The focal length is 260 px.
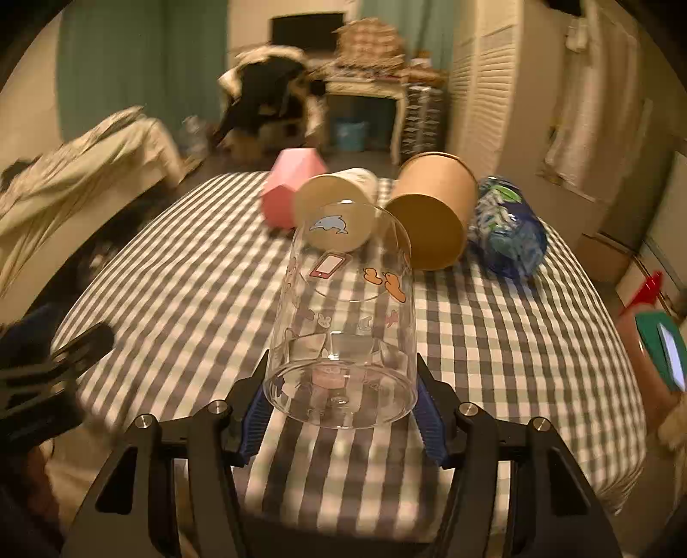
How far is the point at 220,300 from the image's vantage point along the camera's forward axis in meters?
0.188

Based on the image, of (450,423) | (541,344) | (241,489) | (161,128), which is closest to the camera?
(450,423)

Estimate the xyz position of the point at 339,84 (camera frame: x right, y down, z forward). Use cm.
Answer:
(-2.6, -156.0, 159.0)

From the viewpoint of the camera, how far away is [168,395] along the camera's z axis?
129 mm

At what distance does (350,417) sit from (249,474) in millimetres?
69

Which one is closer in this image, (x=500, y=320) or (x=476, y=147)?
(x=500, y=320)

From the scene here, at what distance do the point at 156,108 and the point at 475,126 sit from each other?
11.169ft

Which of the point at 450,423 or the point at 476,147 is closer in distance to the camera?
the point at 450,423

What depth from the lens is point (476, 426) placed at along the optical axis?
64mm

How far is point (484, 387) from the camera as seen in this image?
14.2 cm

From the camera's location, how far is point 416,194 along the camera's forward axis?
176mm

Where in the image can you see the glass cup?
[344, 318]

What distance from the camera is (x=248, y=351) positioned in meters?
0.158

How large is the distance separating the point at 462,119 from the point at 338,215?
6.281ft

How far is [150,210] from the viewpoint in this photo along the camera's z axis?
1257 mm

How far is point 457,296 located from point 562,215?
1.200 m

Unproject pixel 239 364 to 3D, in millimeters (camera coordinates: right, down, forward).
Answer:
(-64, 47, 151)

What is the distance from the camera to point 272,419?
0.419 feet
